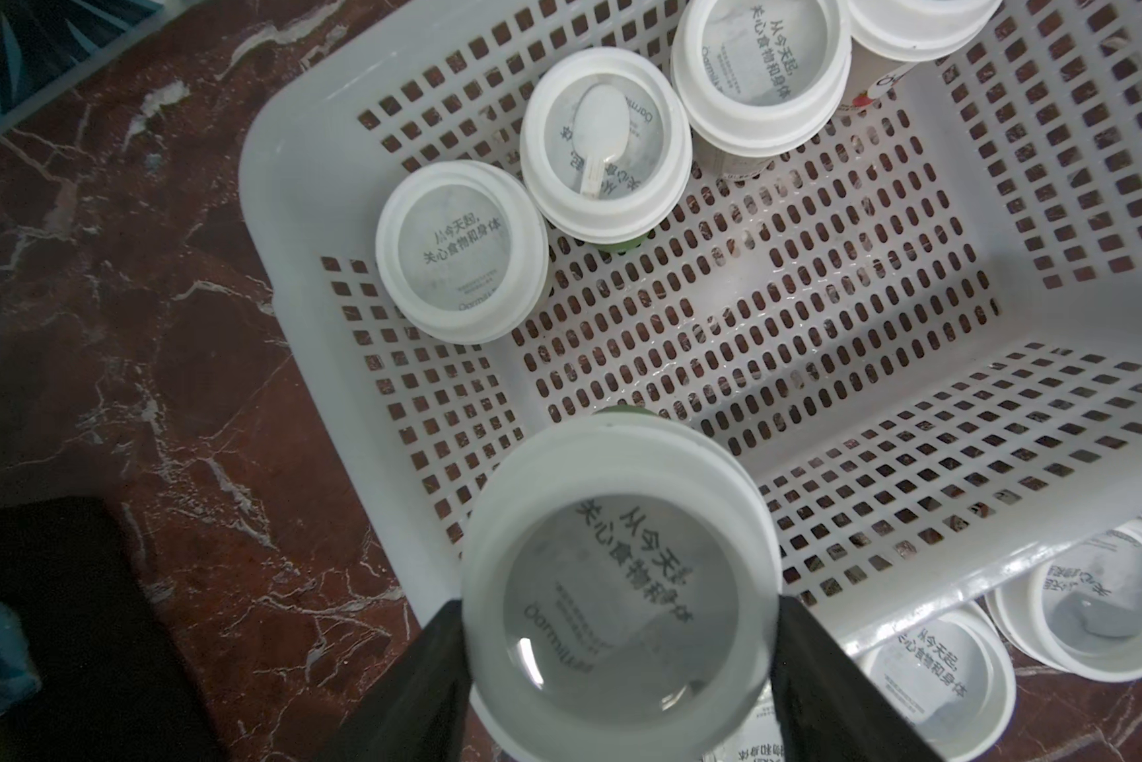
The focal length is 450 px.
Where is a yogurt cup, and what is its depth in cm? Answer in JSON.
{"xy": [762, 44], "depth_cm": 18.3}
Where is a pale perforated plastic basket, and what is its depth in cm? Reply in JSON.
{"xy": [947, 320], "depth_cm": 24.8}
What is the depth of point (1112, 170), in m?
0.191
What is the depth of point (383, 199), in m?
0.206
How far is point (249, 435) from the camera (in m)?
0.279
